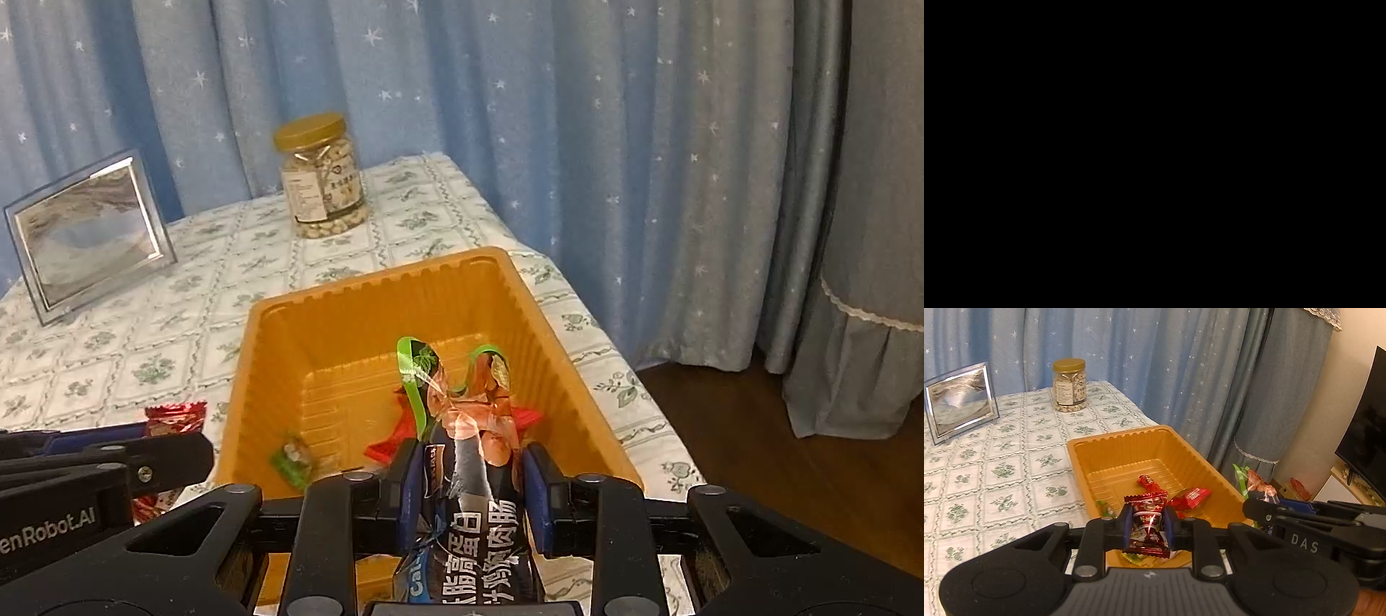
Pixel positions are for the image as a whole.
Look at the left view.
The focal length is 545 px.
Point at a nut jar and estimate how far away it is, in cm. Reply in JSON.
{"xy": [322, 179], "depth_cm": 62.4}
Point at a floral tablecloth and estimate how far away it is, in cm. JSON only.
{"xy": [199, 286], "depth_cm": 60.2}
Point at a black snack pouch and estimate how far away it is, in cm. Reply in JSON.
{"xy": [466, 518], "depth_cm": 11.8}
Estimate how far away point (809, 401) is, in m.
1.201
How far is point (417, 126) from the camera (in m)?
0.870
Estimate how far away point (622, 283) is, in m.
1.127
